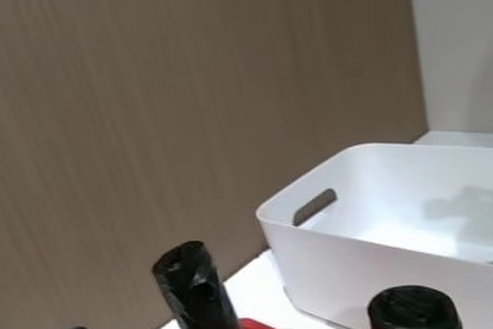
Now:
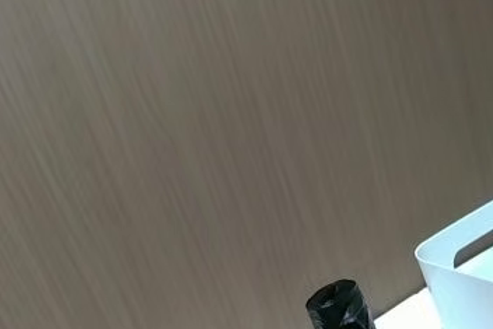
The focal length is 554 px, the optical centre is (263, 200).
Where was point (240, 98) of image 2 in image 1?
[66, 53]
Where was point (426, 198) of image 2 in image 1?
[263, 161]
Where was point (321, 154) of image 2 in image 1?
[158, 117]
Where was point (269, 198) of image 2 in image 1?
[104, 163]
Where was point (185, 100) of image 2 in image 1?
[0, 51]
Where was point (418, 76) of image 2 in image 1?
[252, 39]
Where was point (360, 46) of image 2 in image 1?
[195, 4]
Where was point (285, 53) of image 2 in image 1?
[115, 6]
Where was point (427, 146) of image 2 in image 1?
[263, 110]
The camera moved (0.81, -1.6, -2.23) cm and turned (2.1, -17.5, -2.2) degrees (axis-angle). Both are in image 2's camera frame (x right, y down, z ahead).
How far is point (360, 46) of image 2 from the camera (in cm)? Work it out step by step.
Same point in image 1: (195, 4)
Lens distortion: small
Corrected for the turn = (195, 4) rotated by (-2.1, 17.5, 2.2) degrees = (373, 25)
Shift in y = 25 - 46 = -21 px
Pixels from centre = 25 - 200 = -175 px
Depth = (focal length · move down - pixels from centre · move ahead) / shift = (554 · (-1.6) - (-175) · (-2.23)) / (-21) = (-886.4 - 390.25) / (-21) = -1276.65 / (-21) = 60.8 cm
